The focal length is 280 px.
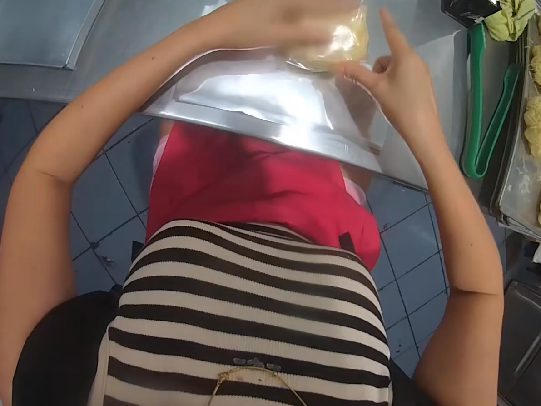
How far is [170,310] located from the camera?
0.595 ft

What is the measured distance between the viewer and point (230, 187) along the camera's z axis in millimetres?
412

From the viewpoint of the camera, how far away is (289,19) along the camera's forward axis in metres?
0.21

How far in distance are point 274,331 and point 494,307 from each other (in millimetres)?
238

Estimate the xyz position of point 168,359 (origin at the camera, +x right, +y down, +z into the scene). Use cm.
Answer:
(-6.8, 9.7, 14.9)

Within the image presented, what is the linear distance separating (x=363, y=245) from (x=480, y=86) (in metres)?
0.32

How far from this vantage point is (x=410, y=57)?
202 millimetres

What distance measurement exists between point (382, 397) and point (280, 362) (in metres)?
0.08

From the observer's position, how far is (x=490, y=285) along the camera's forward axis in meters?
0.22

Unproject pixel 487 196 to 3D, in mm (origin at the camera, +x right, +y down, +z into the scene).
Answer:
(350, -15, 354)

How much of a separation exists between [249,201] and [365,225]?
0.20 m

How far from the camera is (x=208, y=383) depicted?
14.2cm

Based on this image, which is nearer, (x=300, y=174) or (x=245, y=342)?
(x=245, y=342)

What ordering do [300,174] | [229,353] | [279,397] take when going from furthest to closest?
1. [300,174]
2. [229,353]
3. [279,397]

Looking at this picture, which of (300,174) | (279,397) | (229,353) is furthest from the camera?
(300,174)

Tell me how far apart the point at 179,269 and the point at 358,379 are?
6.27 inches

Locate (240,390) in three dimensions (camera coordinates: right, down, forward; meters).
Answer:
(-0.022, 0.116, 0.145)

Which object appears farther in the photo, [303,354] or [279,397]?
[303,354]

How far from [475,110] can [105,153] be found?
1218 mm

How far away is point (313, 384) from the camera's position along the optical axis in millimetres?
156

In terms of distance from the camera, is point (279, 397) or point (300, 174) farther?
point (300, 174)

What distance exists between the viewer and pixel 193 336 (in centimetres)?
16.8

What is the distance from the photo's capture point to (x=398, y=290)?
4.323 feet
